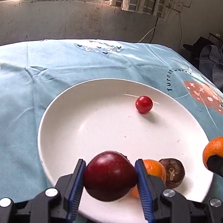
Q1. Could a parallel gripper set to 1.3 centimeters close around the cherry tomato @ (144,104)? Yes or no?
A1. no

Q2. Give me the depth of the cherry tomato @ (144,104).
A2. 26.7 centimeters

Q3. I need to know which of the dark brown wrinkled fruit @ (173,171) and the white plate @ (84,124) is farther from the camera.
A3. the white plate

